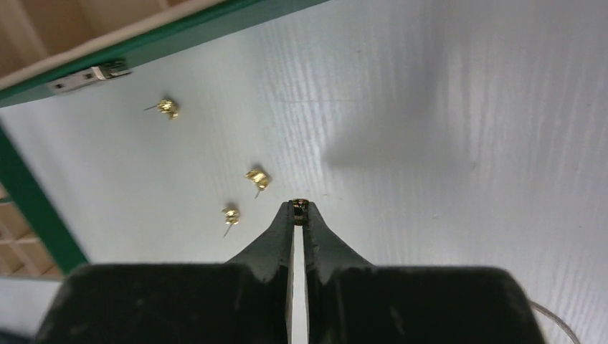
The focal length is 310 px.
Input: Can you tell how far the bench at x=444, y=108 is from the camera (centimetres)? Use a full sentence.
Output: The estimated depth of the bench at x=444, y=108 from the camera is 13.8cm.
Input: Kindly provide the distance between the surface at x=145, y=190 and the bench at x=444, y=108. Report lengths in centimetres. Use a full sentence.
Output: Between the surface at x=145, y=190 and the bench at x=444, y=108, the distance is 20.4cm.
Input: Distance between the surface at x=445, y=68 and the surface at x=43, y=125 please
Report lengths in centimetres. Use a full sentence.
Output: The segment joining the surface at x=445, y=68 and the surface at x=43, y=125 has a length of 27.5cm.
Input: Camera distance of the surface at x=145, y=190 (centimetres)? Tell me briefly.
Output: The surface at x=145, y=190 sits 22.7cm from the camera.
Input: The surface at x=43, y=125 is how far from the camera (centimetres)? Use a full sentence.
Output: Judging by eye, the surface at x=43, y=125 is 23.1cm from the camera.
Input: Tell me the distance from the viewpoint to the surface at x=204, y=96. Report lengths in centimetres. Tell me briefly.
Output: The scene depth at the surface at x=204, y=96 is 17.5cm.
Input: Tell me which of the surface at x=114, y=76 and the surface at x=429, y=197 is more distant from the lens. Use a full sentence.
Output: Between the surface at x=429, y=197 and the surface at x=114, y=76, the one that lies farther from the camera is the surface at x=429, y=197.
